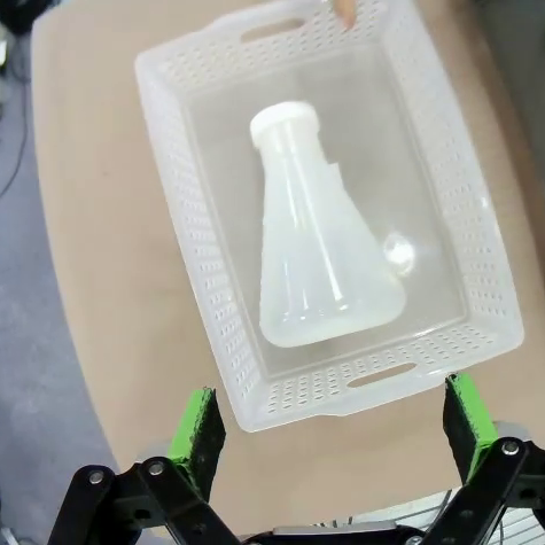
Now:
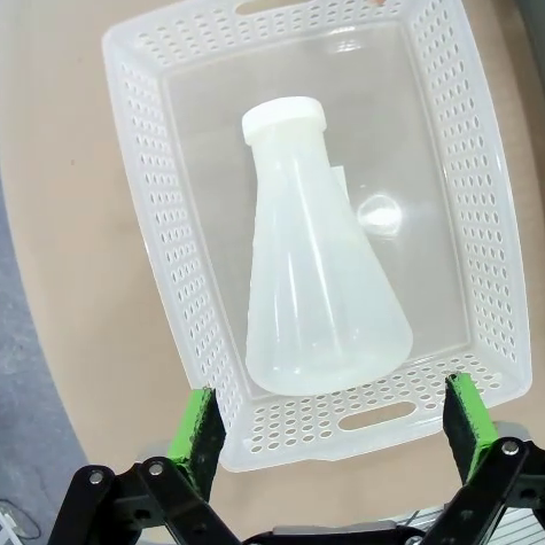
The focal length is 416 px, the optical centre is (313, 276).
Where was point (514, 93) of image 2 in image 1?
[482, 93]
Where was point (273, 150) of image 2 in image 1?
[277, 146]
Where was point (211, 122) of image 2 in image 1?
[225, 134]
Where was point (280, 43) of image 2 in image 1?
[279, 67]
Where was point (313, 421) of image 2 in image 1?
[324, 386]
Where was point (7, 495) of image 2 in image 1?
[29, 533]
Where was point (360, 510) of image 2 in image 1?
[378, 494]
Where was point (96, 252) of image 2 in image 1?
[127, 251]
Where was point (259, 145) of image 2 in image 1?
[264, 143]
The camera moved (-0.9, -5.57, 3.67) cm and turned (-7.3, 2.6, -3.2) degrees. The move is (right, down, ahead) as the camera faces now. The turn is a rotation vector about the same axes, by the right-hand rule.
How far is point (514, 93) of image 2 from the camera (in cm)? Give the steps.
In image 1: (482, 93)
Lens distortion: too large to triangulate
Depth ~ 27.9 cm
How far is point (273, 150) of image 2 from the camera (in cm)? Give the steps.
In image 1: (277, 146)
Lens distortion: small
Without the rotation = (277, 146) rotated by (7.3, -2.6, 3.2) degrees = (265, 82)
Disparity in y = 82 - 150 = -68 px
Pixels from centre = 82 - 276 = -194 px
Depth = (focal length * move down - pixels from centre * move ahead) / disparity = (416 * (-5.57) - (-194) * 3.67) / (-68) = (-2317.12 - (-711.98)) / (-68) = -1605.14 / (-68) = 23.6 cm
